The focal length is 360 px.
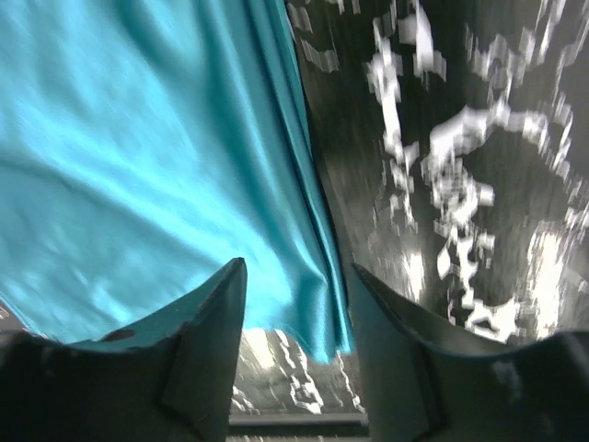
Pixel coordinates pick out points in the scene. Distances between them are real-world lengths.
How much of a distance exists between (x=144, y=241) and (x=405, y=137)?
0.15 m

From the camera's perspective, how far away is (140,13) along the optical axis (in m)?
0.13

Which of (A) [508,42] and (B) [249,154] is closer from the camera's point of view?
(A) [508,42]

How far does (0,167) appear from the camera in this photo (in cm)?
18.8

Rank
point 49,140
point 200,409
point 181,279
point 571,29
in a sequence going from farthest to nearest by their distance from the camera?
point 181,279, point 49,140, point 571,29, point 200,409

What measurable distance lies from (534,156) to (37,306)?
315 mm

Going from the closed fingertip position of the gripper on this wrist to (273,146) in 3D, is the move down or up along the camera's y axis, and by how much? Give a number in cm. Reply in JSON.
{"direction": "up", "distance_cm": 5.4}

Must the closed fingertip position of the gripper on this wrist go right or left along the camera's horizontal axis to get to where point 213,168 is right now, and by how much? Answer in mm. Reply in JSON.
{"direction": "left", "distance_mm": 38}

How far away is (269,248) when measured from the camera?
0.19 meters

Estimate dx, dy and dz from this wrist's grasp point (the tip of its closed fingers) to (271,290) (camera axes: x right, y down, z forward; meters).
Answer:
(-0.014, 0.019, 0.062)

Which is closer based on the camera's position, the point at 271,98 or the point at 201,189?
the point at 271,98

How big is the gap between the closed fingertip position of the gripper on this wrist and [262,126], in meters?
0.06

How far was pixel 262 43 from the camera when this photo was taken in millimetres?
135

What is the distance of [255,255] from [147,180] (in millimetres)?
67

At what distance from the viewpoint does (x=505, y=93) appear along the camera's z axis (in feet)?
0.44

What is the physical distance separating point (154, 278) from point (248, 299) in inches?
2.37

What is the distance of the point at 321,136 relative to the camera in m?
0.15

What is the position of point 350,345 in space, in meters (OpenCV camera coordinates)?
(0.031, 0.071, 0.212)

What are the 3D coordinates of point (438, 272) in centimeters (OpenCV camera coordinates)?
(7.3, 2.4, 18.7)

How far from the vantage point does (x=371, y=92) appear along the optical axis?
140 mm

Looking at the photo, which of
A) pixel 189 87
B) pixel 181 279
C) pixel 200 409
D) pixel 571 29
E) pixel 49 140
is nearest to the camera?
pixel 200 409

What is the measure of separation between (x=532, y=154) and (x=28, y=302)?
1.043ft

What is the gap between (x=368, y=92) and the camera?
0.14 meters

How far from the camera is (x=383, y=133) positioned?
0.487ft

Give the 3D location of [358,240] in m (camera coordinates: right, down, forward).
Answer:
(0.030, 0.008, 0.183)

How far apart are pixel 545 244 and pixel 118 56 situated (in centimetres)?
20.6
